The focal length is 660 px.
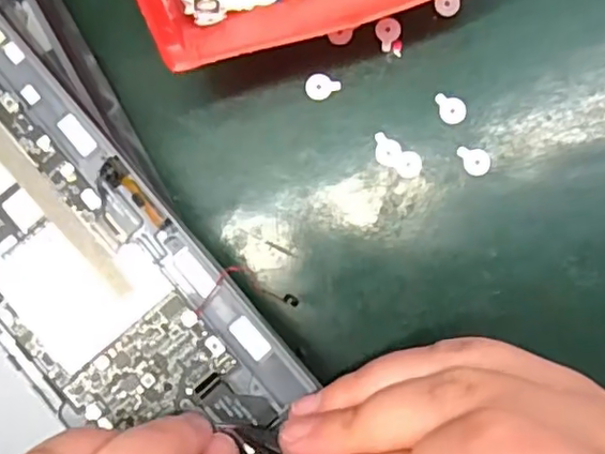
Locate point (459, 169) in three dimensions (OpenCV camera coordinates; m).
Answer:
(0.056, -0.021, 0.236)

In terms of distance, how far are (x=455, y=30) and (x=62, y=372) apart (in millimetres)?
177

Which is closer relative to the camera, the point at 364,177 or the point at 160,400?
the point at 160,400

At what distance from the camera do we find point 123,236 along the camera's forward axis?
0.647ft

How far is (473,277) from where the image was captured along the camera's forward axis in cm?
23.6

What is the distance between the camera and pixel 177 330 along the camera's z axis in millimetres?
196

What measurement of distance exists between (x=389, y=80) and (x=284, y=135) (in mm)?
43

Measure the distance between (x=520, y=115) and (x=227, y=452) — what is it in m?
0.151

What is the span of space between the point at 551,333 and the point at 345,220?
83 mm

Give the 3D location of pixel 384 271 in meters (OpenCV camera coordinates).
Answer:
(0.029, 0.016, 0.235)

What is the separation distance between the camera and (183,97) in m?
0.236

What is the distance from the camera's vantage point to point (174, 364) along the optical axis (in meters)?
0.196

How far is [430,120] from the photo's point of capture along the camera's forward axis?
23.8cm

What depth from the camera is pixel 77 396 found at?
195 mm

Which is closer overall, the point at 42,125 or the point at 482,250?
the point at 42,125

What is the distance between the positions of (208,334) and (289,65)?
103 mm

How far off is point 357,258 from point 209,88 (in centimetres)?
8.1

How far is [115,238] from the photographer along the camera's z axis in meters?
0.197

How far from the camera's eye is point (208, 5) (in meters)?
0.231

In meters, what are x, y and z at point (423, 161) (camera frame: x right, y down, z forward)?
(0.044, -0.024, 0.237)

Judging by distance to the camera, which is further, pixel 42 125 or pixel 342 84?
pixel 342 84
